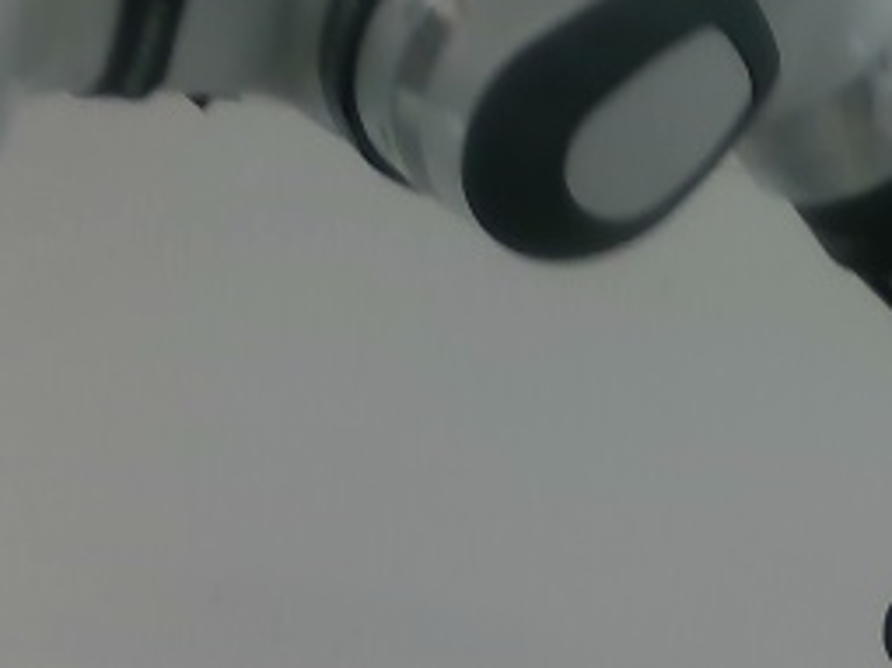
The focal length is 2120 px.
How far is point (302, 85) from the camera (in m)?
0.73
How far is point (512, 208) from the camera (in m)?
0.66
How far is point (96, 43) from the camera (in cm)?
66.6
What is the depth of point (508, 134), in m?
0.65
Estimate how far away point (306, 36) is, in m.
0.72
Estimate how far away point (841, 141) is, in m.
0.73
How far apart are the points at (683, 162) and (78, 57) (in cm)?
19.1
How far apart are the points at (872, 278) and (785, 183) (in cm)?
6.4
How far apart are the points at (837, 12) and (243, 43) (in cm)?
19.8
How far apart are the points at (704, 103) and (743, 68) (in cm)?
1.8
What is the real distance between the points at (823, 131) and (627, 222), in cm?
9.1
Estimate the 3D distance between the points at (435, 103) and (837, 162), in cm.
15.1
